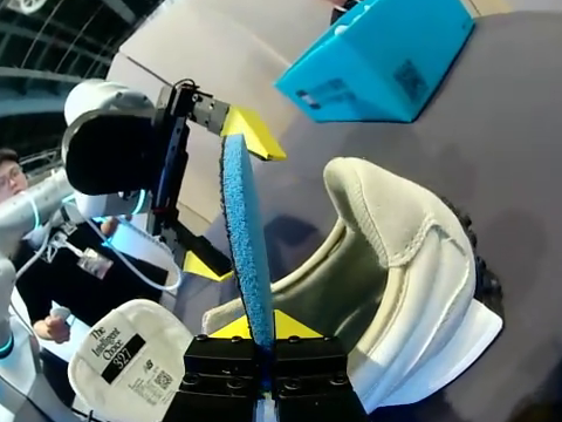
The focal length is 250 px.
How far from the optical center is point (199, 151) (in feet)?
5.024

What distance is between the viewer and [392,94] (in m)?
0.252

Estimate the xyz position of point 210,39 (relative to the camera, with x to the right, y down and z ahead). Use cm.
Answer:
(-45.4, -116.2, 131.7)

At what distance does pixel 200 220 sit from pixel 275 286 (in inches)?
75.48

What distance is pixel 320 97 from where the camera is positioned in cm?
42.2

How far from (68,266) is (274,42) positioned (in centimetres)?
177.7

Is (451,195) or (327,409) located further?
(451,195)

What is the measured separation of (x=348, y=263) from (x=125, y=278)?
0.966 metres

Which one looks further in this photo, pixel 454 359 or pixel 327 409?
pixel 454 359

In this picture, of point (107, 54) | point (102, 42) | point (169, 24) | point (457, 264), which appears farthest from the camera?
point (107, 54)

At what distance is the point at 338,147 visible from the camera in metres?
0.401

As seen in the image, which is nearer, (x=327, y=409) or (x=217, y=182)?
(x=327, y=409)

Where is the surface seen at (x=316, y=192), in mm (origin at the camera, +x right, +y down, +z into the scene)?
(54, -27, 367)

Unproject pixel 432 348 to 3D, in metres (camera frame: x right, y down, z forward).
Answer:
(0.064, 0.055, 0.076)

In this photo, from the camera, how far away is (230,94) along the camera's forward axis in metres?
1.447

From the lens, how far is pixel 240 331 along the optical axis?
0.292 feet

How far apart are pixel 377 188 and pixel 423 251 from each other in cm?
2.7

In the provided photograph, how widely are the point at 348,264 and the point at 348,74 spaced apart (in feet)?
0.854

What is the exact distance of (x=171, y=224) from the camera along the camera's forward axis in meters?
0.189

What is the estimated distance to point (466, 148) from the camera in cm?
17.7

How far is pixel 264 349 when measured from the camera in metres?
0.077

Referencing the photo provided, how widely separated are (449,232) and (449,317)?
3.3 centimetres

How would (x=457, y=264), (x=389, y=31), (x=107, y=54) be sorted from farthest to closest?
(x=107, y=54), (x=389, y=31), (x=457, y=264)
